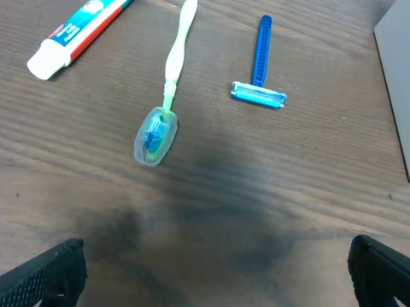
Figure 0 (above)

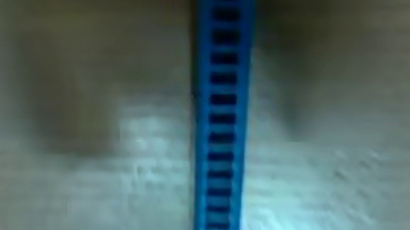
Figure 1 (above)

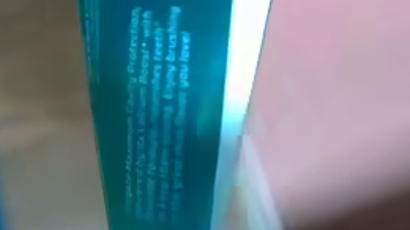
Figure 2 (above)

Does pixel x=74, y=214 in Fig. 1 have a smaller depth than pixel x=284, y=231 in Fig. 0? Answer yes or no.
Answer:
Yes.
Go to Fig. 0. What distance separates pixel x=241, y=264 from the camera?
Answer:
173 millimetres.
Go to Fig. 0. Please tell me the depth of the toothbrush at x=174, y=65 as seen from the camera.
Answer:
235 millimetres.
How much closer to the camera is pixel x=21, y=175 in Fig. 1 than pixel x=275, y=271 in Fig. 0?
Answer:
56 millimetres.
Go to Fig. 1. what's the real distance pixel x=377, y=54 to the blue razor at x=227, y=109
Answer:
33 millimetres.
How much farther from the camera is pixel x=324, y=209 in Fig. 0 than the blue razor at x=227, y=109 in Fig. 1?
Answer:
90 millimetres.
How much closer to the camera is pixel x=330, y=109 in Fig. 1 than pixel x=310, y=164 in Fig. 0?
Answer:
100 millimetres.
